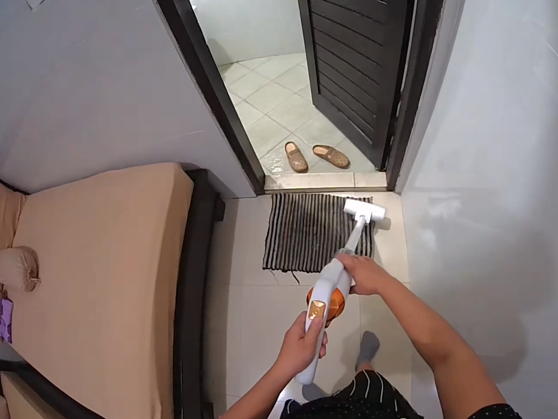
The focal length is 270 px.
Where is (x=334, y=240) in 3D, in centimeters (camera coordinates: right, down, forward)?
(29.1, 16.5, 139.6)

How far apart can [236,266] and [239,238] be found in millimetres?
155

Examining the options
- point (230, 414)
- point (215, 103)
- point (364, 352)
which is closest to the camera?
point (230, 414)

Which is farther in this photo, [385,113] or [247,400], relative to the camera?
[385,113]

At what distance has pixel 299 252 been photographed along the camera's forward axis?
4.545 feet

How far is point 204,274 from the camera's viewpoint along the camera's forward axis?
1225 mm

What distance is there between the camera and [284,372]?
1.139 ft

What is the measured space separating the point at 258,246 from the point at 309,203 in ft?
1.18

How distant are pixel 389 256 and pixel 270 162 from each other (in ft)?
2.85

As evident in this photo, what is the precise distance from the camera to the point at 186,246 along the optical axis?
1.12 meters

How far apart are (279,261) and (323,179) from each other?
51.2 centimetres

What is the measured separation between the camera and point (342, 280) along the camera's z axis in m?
0.51

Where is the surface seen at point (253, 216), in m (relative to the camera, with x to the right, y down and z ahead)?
(-0.143, 0.036, 1.485)

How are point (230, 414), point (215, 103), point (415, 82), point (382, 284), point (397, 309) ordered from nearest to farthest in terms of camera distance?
point (230, 414)
point (397, 309)
point (382, 284)
point (415, 82)
point (215, 103)

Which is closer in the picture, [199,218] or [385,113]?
[385,113]

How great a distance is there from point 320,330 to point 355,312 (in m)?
0.90

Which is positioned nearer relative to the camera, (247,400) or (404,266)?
(247,400)

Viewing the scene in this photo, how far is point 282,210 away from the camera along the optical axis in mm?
1489

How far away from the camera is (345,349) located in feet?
3.61

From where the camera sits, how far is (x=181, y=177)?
1.13 m

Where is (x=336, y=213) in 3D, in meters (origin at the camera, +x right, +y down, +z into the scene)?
(0.304, 0.023, 1.406)

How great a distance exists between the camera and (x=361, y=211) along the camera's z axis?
50.74 inches

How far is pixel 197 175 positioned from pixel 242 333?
31.21 inches
